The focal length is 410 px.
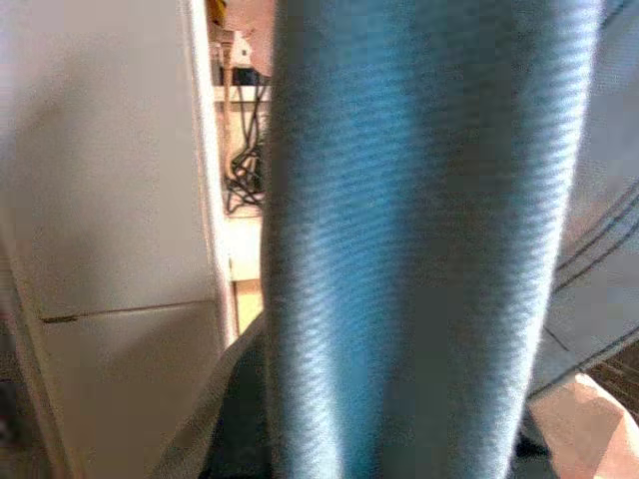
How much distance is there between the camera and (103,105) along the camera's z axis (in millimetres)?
225

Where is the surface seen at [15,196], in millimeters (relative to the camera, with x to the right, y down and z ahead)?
(-171, -24, 226)

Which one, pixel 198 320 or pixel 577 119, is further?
pixel 198 320

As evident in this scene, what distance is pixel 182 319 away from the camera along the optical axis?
0.286m

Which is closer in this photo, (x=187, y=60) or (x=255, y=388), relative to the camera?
(x=255, y=388)

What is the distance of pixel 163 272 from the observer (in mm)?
270

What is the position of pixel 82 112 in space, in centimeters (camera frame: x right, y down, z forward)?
(-13.2, -7.0, 22.3)

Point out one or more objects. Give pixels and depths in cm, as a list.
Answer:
- white cabinet (109, 200): 24.4 cm

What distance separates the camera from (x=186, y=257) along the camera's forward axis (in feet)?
0.886

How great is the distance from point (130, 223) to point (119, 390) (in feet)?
0.422

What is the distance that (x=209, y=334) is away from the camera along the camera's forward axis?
29.7 cm

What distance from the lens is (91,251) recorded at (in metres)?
0.252

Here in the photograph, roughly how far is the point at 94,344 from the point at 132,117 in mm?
154

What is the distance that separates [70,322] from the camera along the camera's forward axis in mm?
263

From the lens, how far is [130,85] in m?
0.225

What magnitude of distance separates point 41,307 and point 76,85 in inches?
5.40

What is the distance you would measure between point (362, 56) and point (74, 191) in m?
0.240

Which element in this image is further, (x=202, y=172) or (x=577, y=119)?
(x=202, y=172)
